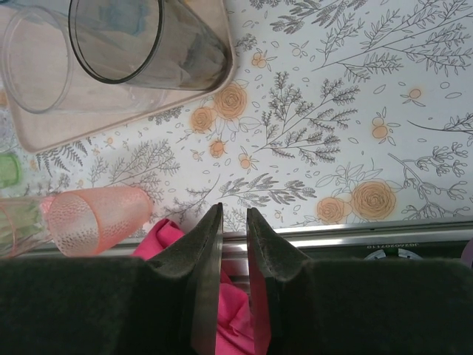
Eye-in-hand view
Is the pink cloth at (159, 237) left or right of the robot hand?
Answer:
It's left for the pink cloth at (159, 237).
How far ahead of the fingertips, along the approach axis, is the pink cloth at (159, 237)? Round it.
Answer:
About 8cm.
